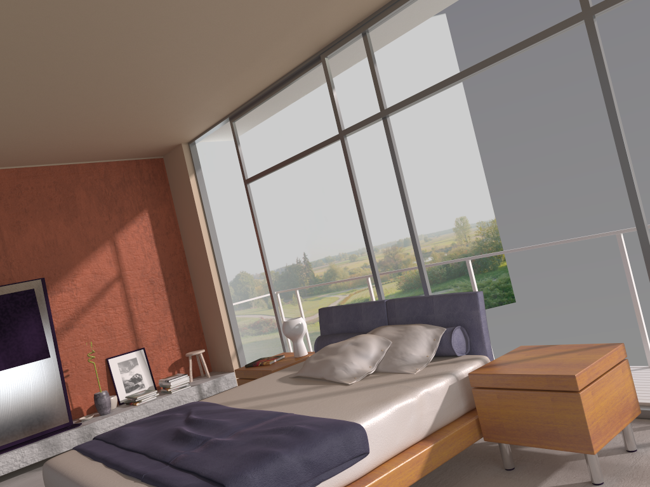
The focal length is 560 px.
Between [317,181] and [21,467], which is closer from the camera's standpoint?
[21,467]

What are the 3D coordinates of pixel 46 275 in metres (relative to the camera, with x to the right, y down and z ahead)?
(-3.11, 0.36, 6.28)

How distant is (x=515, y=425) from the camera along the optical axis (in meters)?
2.96

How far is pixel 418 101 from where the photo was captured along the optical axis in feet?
14.0

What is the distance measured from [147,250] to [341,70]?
3328 millimetres

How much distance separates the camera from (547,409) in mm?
2807

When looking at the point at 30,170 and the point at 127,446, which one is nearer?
the point at 127,446

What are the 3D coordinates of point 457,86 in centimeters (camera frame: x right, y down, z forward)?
(567, -670, 2401)

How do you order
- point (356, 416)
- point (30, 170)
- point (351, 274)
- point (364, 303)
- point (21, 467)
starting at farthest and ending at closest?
point (351, 274)
point (30, 170)
point (21, 467)
point (364, 303)
point (356, 416)

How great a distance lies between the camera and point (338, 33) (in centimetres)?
465

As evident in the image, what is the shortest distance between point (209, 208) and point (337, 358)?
12.3 feet

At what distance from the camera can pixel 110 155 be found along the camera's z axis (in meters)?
6.74

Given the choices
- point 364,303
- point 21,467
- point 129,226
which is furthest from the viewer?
point 129,226

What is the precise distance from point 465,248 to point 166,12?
21442 mm

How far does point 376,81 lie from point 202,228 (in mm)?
3257

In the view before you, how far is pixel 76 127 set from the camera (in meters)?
5.44

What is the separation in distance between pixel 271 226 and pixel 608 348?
21271mm

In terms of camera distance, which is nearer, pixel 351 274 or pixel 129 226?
pixel 129 226

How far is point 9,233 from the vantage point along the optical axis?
6.12 m

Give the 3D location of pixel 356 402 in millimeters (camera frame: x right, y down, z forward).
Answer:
(171, 870, 3067)

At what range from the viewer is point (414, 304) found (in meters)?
4.03

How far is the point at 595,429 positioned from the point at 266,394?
2016 millimetres

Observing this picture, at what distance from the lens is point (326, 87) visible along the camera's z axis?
2402 cm
